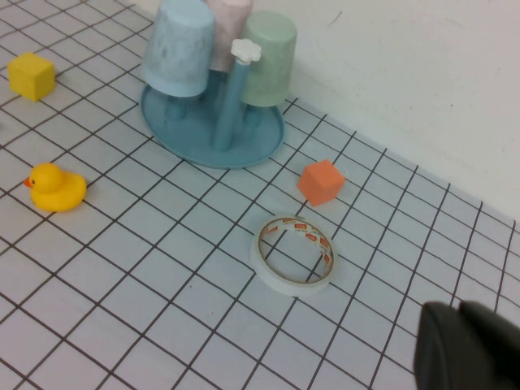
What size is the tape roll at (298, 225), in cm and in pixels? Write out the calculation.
Real span: about 8.9 cm
Edge pixels: (254, 236), (331, 274)
Apparent span = sqrt((331 - 254)^2 + (274 - 236)^2) = 86 px
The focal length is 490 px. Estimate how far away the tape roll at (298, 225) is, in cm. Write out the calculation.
Depth = focal length * real span / apparent span = 490 * 8.9 / 86 = 50.7 cm
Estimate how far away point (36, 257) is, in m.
0.45
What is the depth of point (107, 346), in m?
0.41
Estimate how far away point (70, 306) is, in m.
0.43
